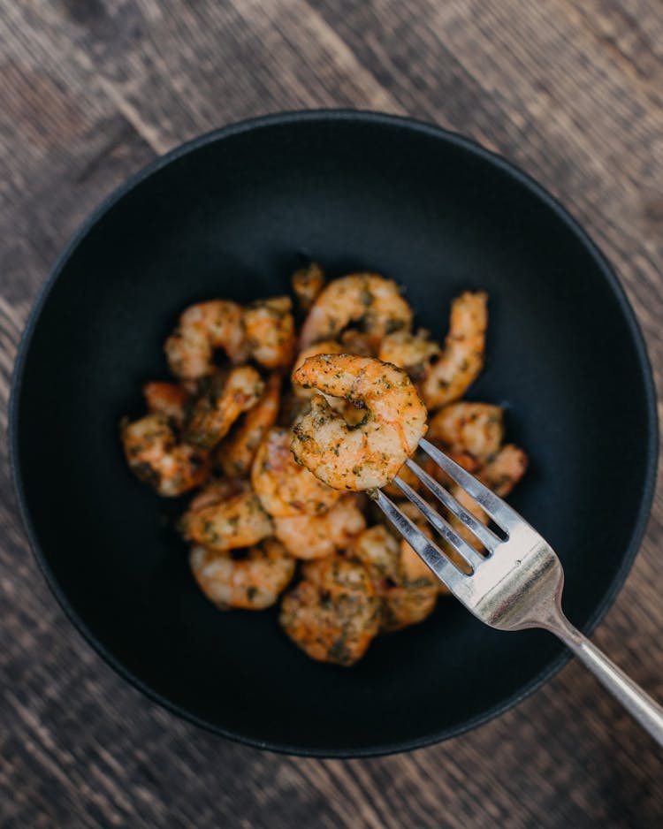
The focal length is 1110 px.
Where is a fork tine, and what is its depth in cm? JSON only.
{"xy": [475, 489], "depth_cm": 28.4}
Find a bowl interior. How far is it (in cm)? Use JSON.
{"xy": [247, 259], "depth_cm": 33.9}
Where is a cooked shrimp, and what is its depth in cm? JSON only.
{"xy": [373, 432], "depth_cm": 27.3}
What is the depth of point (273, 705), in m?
0.328
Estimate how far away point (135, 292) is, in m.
0.332
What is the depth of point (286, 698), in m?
0.332
